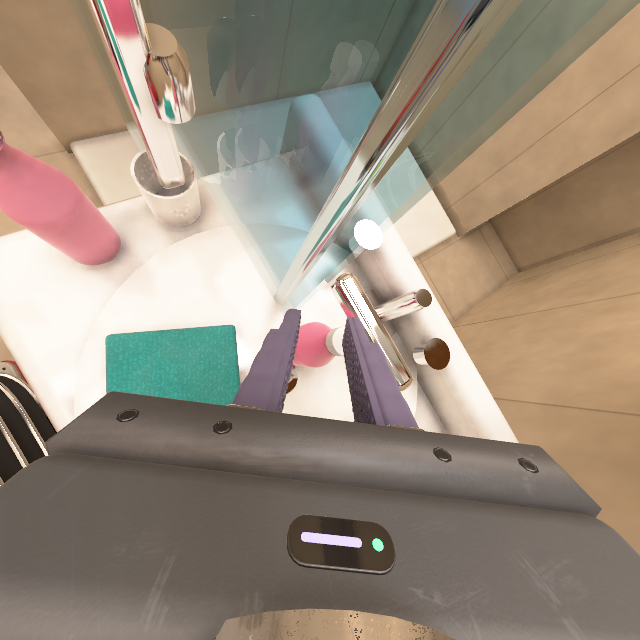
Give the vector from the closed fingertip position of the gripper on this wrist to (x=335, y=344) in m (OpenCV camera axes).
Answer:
(0.013, 0.017, 0.033)

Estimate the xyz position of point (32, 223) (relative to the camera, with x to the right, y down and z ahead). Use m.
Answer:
(-0.266, -0.089, 0.244)

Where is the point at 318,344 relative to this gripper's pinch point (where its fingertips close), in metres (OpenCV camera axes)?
(-0.003, 0.020, 0.067)

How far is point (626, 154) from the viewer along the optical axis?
125.0 cm

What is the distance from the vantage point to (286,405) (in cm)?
37.5

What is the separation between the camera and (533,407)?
0.62 meters

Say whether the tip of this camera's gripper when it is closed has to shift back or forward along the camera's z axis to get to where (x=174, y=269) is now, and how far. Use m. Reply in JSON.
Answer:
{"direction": "forward", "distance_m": 0.153}

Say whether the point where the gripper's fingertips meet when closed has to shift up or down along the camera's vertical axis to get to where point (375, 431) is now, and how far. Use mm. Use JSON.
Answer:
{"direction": "down", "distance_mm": 26}

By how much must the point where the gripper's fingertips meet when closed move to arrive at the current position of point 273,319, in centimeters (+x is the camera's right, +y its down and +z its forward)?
(-7.1, -0.7, 18.2)

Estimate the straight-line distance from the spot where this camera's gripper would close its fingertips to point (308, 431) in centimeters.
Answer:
13.9

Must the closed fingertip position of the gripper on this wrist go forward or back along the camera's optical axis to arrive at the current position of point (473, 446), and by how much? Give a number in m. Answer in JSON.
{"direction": "back", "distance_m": 0.133}

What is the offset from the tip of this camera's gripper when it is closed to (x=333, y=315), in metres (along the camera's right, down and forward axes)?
(0.020, -0.013, 0.213)

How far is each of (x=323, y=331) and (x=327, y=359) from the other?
0.108 ft

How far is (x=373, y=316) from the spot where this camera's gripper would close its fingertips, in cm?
9.9

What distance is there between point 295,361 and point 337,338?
10.9 centimetres

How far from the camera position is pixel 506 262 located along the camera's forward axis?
1.88 meters

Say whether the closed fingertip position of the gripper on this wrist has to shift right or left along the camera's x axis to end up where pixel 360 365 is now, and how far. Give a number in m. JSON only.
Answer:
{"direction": "right", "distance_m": 0.019}

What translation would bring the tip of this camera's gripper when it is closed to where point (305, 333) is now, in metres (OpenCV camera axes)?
(-0.018, 0.010, 0.091)

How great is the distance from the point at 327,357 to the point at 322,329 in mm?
31

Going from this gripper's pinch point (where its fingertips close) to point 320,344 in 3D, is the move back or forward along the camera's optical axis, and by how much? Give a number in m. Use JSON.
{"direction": "forward", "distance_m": 0.064}
